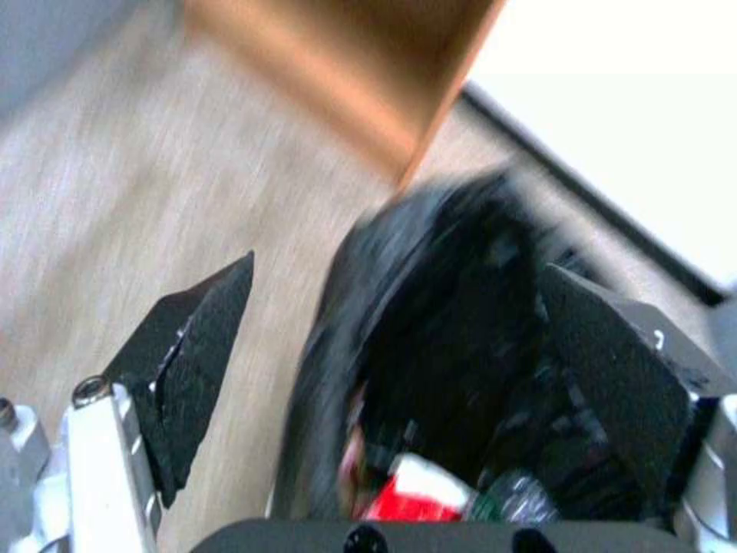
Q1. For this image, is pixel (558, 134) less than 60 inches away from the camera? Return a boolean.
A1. True

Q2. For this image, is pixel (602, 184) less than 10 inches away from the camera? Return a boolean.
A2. False

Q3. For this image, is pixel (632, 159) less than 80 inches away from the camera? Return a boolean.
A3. True

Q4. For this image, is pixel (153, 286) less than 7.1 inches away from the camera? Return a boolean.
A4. False

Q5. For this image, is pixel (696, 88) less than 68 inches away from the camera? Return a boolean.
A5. True

